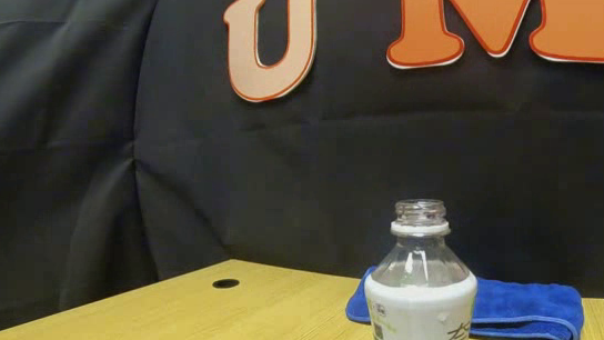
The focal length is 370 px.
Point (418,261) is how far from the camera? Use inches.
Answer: Roughly 6.1in.
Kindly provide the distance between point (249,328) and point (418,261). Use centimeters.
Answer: Around 37.5cm.
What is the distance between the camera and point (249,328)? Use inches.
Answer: Approximately 17.6in.
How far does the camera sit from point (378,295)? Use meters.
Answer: 0.156m from the camera.
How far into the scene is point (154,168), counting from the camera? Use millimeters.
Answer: 923mm from the camera.
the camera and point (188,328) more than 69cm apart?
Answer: no
